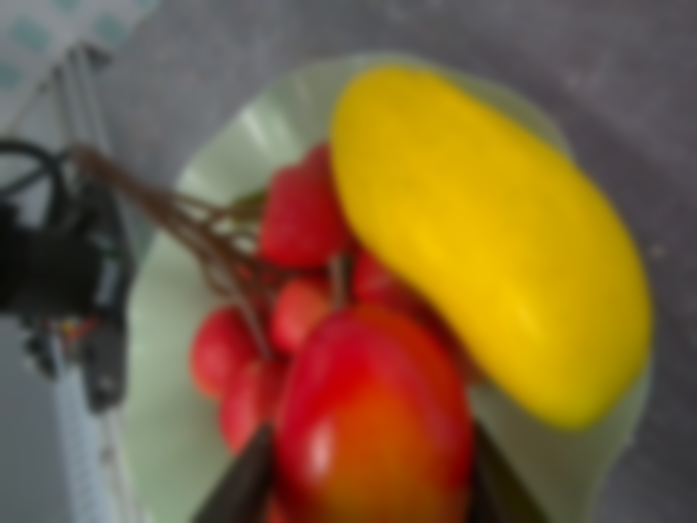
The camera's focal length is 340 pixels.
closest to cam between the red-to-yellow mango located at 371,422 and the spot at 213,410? the red-to-yellow mango located at 371,422
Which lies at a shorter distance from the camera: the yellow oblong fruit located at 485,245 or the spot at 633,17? the yellow oblong fruit located at 485,245
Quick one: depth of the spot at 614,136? 15.6 cm
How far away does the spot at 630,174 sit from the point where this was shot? 15.0 cm
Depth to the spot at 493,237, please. 7.5 cm
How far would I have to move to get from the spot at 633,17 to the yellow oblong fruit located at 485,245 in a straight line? 18.0 cm
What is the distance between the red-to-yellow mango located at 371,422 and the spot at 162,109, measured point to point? 35.2 cm
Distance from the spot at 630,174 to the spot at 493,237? 12.9 cm
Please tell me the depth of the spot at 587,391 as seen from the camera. 6.9 cm
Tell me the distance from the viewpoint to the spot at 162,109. 32.7 cm
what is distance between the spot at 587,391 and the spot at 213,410 18.0 cm
